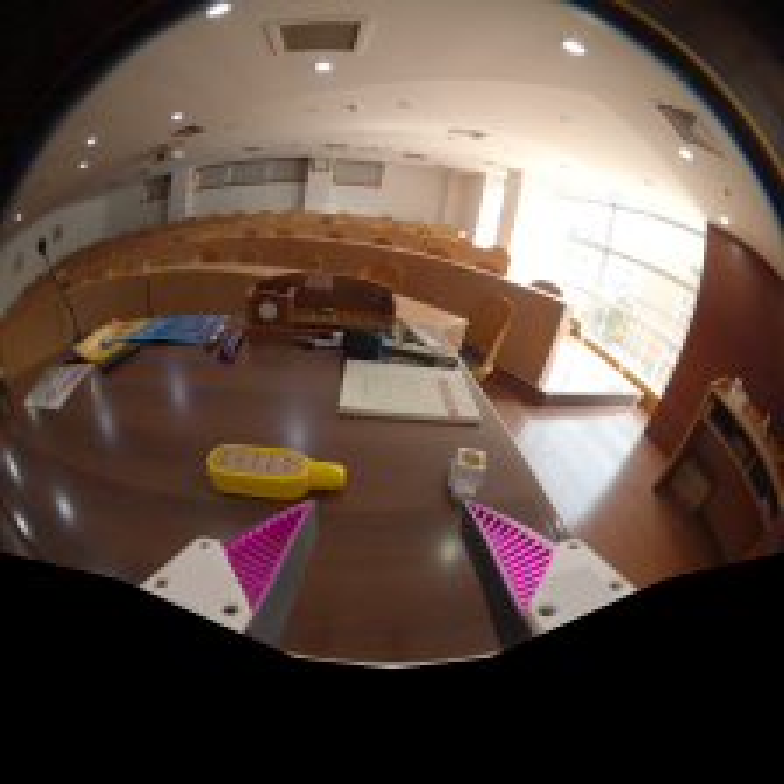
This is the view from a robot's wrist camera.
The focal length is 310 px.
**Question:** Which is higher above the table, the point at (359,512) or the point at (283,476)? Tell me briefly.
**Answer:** Of the point at (359,512) and the point at (283,476), the point at (283,476) is higher.

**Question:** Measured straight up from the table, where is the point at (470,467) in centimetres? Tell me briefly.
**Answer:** Measured up from the table, the point at (470,467) is at 4.9 cm.

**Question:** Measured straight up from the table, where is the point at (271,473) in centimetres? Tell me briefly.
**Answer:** Relative to the table, the height of the point at (271,473) is 3.7 cm.

